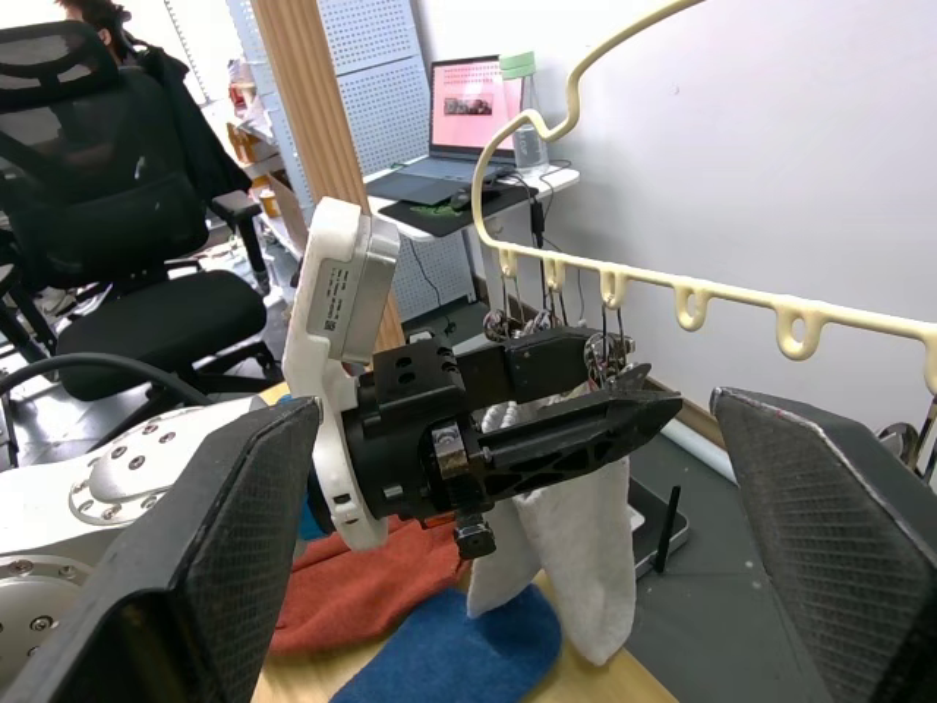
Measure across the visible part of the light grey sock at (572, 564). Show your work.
Actual span ≈ 9.8 cm
Edge pixels: (472, 570), (633, 561)
Span in pixels = √((633 − 472)² + (570 − 561)²) = 161 px
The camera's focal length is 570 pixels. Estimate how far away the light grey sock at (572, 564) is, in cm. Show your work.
Depth = focal length × actual span / span in pixels = 570 × 9.8 / 161 = 34.7 cm
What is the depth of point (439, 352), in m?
0.223
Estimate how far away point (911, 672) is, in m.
0.062
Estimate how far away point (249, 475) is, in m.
0.074
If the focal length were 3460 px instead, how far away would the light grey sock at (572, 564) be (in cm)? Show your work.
Depth = focal length × actual span / span in pixels = 3460 × 9.8 / 161 = 210.6 cm
